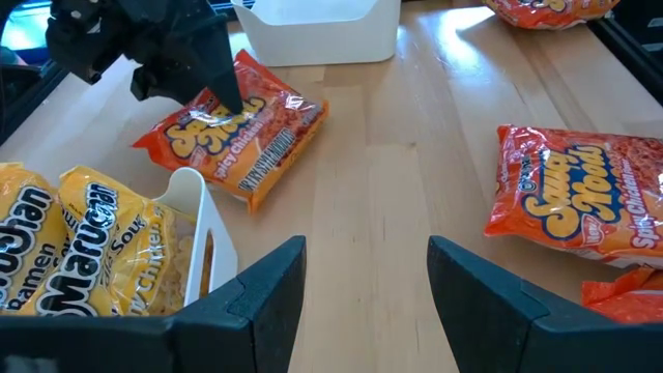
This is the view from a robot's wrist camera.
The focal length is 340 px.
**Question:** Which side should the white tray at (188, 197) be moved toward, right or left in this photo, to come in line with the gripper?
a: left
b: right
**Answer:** b: right

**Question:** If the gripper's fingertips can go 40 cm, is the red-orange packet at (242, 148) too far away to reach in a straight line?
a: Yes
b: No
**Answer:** b: No

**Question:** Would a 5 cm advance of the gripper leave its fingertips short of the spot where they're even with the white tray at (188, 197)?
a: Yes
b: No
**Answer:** a: Yes

